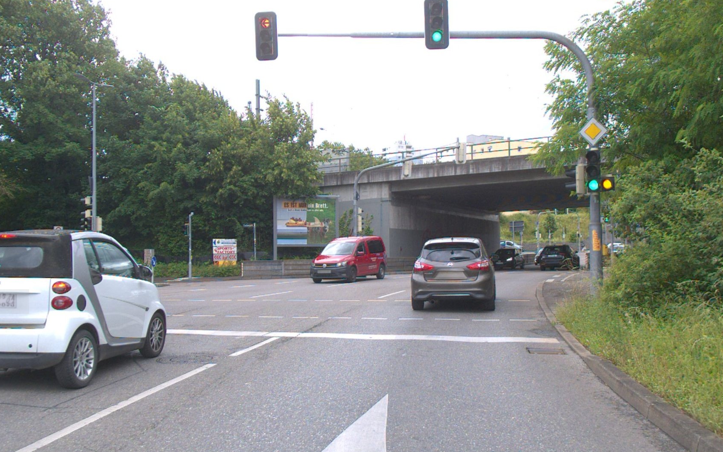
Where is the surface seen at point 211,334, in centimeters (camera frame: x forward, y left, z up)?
(1100, 240, -166)

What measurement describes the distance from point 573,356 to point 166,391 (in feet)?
16.6

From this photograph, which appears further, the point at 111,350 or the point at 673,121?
the point at 673,121

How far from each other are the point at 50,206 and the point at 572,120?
3870cm

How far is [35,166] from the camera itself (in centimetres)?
4497

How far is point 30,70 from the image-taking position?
4089 centimetres

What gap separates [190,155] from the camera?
40521 millimetres

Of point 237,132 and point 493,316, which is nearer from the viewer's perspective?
point 493,316

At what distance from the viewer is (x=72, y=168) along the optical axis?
46.7 m

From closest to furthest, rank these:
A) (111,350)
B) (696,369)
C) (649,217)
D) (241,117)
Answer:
(696,369), (111,350), (649,217), (241,117)

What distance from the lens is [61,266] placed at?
680 cm

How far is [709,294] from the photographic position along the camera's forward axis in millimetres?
9729

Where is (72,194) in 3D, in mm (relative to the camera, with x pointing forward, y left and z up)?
(44523, 18688, 1952)

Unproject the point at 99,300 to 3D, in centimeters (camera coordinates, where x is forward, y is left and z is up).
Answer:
(722, 274, -75)

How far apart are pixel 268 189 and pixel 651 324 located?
31.8 meters

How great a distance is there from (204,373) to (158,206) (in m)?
34.7

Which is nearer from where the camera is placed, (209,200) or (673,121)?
(673,121)

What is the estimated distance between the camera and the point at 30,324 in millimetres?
6677

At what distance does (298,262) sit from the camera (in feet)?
121

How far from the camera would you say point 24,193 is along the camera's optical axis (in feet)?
144

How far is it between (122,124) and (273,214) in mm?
12506

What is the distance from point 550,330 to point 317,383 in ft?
18.3

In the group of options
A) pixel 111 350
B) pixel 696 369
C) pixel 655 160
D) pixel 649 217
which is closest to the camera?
pixel 696 369
